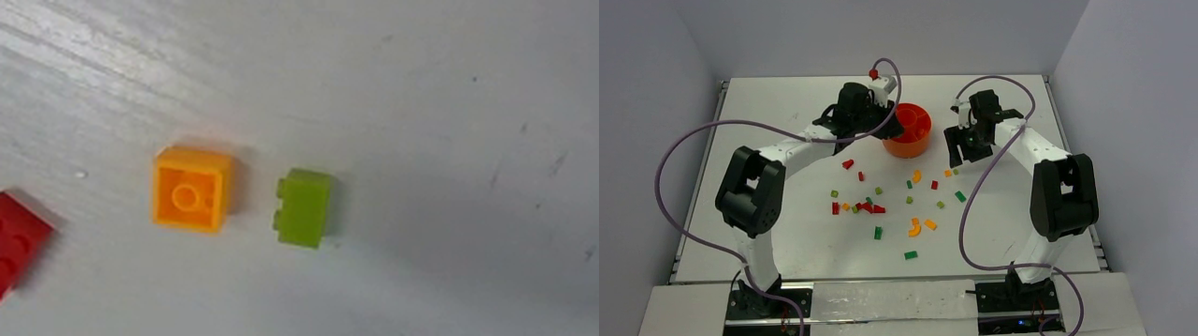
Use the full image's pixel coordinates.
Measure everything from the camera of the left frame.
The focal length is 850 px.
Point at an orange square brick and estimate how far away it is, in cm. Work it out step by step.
Pixel: (192, 186)
Edge pixels: (185, 230), (200, 149)
Span in the image = √((200 - 185)² + (230 - 149)²) = 82 px
True span ≈ 1.9 cm
Depth = focal length × true span / span in the image = 850 × 1.9 / 82 = 19.7 cm
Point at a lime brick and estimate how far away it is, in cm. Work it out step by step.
Pixel: (304, 208)
Edge pixels: (295, 243), (309, 171)
Span in the image = √((309 - 295)² + (243 - 171)²) = 73 px
True span ≈ 1.7 cm
Depth = focal length × true span / span in the image = 850 × 1.7 / 73 = 19.8 cm
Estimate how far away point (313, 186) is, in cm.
19.0
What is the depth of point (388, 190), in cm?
19.5
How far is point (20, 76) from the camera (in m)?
0.20
